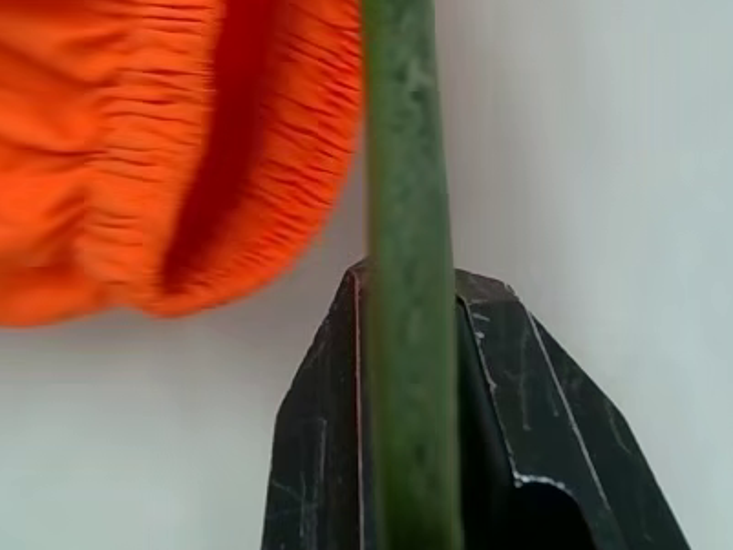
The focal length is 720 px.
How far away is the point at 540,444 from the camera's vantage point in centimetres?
6.3

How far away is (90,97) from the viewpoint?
11.3 centimetres

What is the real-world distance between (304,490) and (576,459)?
0.024m

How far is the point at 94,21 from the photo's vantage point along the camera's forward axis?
0.107 m

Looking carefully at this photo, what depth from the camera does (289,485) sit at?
63mm

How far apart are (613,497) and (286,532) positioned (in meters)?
0.027

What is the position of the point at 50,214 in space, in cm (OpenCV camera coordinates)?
(-5.2, -1.0, 11.7)

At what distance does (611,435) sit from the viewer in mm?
66

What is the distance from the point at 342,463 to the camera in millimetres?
64

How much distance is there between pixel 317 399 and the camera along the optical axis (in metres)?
0.069

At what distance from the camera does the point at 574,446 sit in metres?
0.064

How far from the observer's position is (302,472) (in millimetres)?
64

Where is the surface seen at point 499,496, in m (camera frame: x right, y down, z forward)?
(0.011, 0.018, 0.061)

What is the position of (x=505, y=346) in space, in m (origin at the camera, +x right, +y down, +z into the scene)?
(0.014, 0.007, 0.071)
